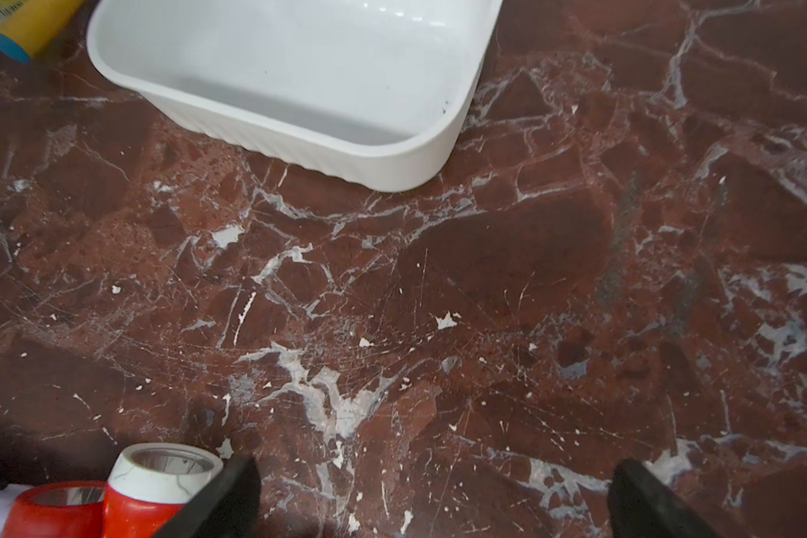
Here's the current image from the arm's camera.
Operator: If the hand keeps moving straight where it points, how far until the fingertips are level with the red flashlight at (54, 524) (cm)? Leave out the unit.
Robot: 4.6
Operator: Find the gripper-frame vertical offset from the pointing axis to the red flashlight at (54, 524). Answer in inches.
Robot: 3.9 down
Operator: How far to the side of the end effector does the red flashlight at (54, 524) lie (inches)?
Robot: 6.9 to the left
